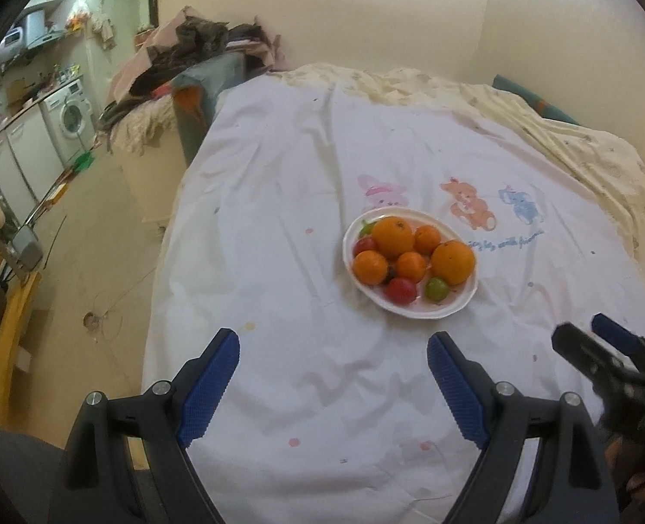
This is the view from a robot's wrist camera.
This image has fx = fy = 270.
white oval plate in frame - yes
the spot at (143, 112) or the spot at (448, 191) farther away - the spot at (143, 112)
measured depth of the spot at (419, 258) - 33 cm
